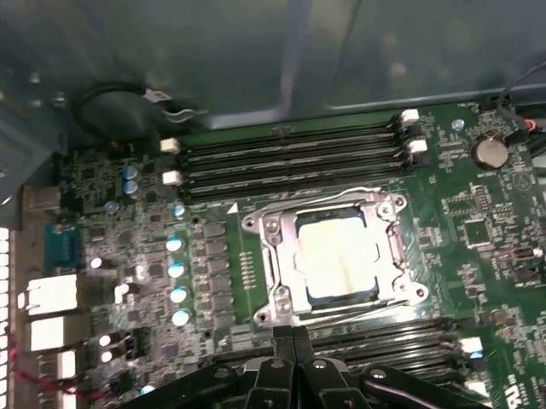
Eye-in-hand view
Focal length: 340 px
Prompt: Is point (59, 319) further back in the scene than point (396, 212)?
(a) No
(b) Yes
Response: a

Prompt: If I drew a straight line from point (17, 227) to point (477, 199), how long would it be?
(a) 17.3 inches
(b) 29.0 inches
(c) 48.5 inches
(d) 10.4 inches
Response: d

Prompt: Which sits in front relative to the camera, point (17, 227) or point (126, 150)?
(a) point (17, 227)
(b) point (126, 150)
Response: a

Prompt: So how far is point (277, 296) from point (59, 319)?
(a) 1.1 inches
(b) 2.1 inches
(c) 4.4 inches
(d) 0.5 inches
Response: c

